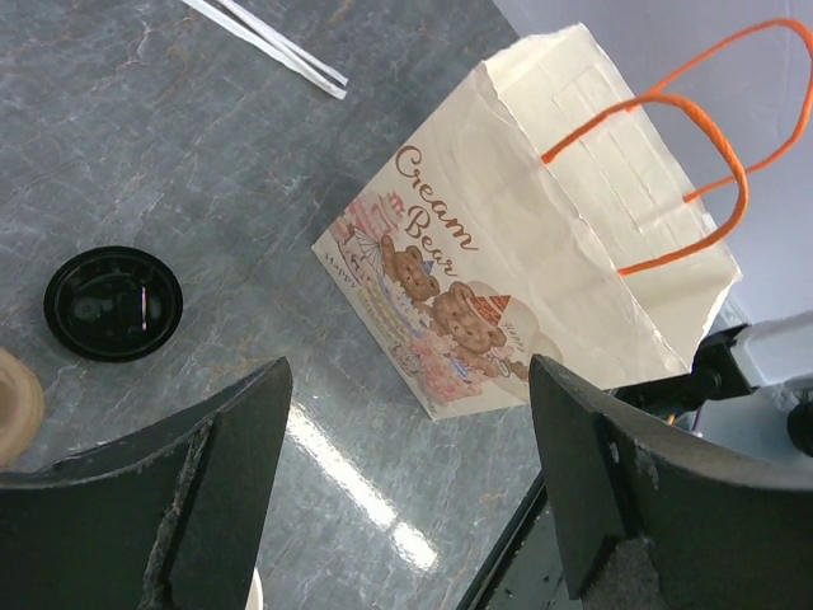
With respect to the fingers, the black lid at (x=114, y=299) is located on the left.
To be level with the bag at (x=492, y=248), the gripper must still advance 14.8 cm.
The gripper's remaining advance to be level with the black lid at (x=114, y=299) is 16.8 cm.
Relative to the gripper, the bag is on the right.
